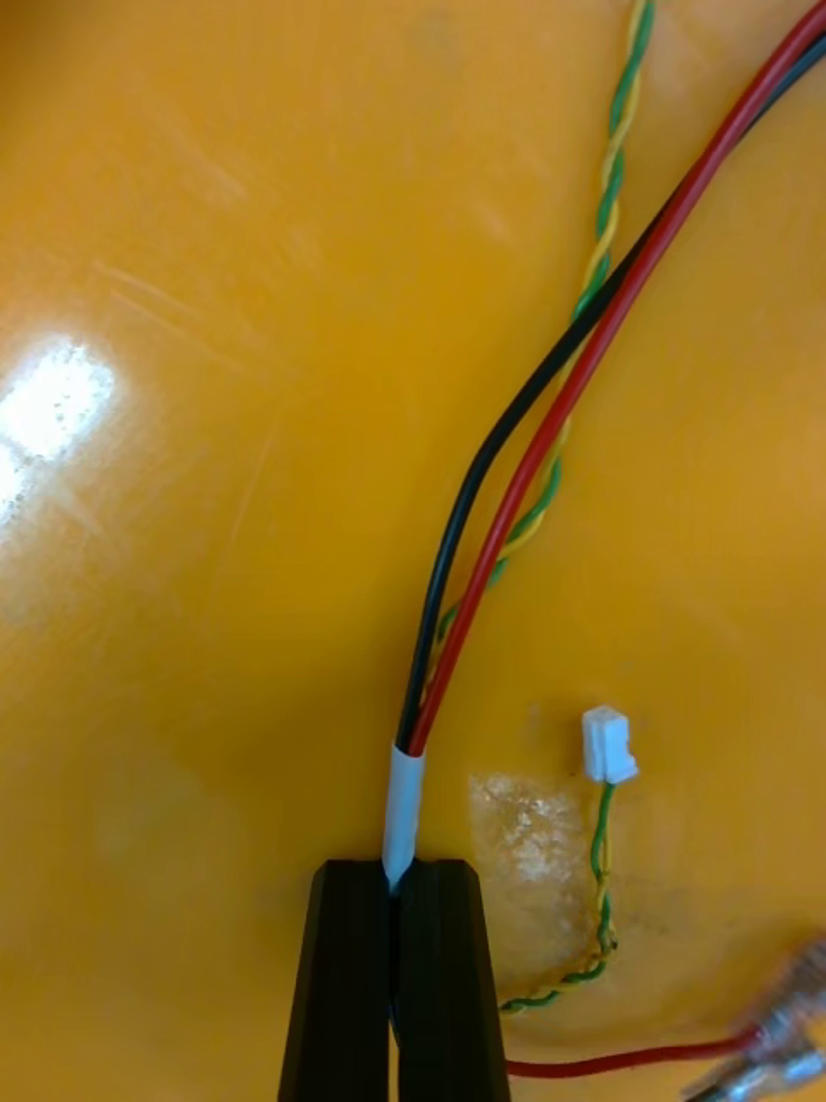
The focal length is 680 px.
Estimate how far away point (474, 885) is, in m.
0.096
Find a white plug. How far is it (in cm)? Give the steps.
Location: (604, 742)
Endpoints: (599, 709), (614, 785)
Size in the image = √((614 - 599)² + (785 - 709)²) = 77 px
Physical size ≈ 1.0 cm
Distance from the camera = focal length · physical size / size in the image = 680 · 1.0 / 77 = 8.8 cm
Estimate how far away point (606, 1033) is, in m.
0.109
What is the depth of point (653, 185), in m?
0.067
